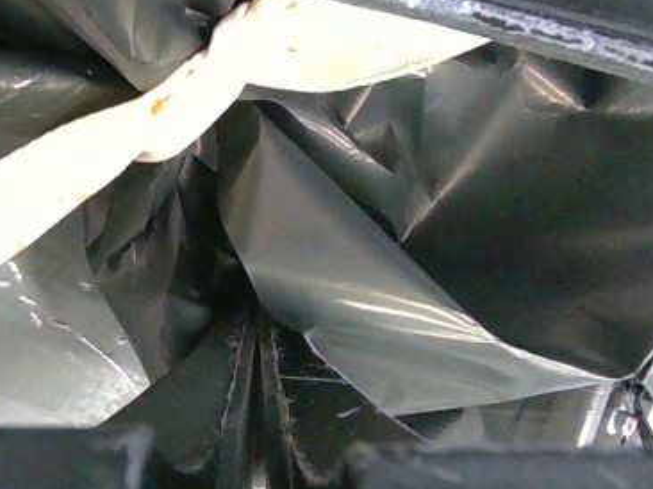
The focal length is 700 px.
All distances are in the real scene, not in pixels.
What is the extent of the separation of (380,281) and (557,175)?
0.189 feet

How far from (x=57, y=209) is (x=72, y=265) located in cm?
3.5

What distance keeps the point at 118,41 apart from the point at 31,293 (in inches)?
2.23

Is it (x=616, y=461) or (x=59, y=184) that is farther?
(x=59, y=184)

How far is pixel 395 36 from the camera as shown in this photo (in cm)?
10.7

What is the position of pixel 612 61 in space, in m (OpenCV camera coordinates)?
(0.033, -0.021, 0.084)

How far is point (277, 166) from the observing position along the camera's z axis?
0.114 meters

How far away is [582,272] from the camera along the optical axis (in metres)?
0.161

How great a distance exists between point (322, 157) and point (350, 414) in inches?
2.20

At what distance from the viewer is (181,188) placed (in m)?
0.118

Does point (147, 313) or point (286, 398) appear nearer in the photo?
point (286, 398)

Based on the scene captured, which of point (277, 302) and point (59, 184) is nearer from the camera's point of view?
point (59, 184)

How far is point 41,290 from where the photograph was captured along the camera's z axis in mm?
126

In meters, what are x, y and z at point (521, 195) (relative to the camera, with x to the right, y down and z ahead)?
(0.042, -0.011, 0.156)

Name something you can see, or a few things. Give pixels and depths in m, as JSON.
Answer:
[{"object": "black paper", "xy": [457, 240], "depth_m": 0.154}]

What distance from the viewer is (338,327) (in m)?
0.127

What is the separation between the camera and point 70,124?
93 millimetres

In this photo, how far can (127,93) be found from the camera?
101mm
